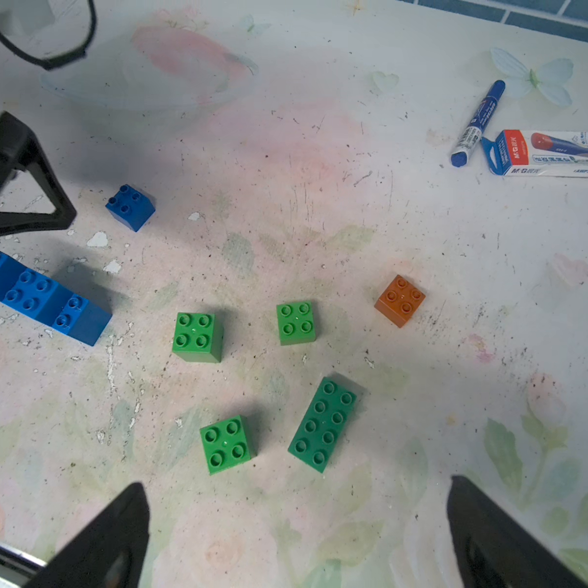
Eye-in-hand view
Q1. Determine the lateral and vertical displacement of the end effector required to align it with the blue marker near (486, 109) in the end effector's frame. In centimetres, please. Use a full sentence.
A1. To line the gripper up with the blue marker near (486, 109) in its own frame, it should move 21.5 centimetres right and 10.4 centimetres up.

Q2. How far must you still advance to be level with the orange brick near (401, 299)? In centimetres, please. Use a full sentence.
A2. Moving straight along its axis, the tool tip reaches the level of the orange brick near (401, 299) after 20.6 centimetres.

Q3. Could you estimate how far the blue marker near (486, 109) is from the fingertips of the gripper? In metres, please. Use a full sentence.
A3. The gap from the gripper tips to the blue marker near (486, 109) is around 0.430 metres.

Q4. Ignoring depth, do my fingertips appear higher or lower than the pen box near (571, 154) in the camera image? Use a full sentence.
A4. The fingertips are lower in the camera image.

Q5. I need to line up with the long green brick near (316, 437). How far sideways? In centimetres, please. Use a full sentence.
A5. Lining my fingers up with the long green brick near (316, 437) takes a sideways move of 2.0 centimetres right.

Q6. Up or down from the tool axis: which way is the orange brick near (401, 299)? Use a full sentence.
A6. In the gripper frame, the vertical direction toward the orange brick near (401, 299) is down.

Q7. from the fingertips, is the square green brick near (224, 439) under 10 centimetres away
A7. No.

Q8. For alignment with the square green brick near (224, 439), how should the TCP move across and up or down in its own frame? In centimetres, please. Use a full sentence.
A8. To center the square green brick near (224, 439) on the tool axis, the gripper moves 5.0 centimetres left and 10.7 centimetres down.

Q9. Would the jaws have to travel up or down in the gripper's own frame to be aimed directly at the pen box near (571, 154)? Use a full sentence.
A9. To aim directly at the pen box near (571, 154), the end effector must shift, in its own frame, up.

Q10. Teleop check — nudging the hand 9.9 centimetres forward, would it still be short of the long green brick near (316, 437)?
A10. Yes.

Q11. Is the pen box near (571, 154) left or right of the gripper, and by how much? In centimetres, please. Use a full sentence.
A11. Relative to the jaws, the side-to-side position of the pen box near (571, 154) is 30.0 centimetres right.

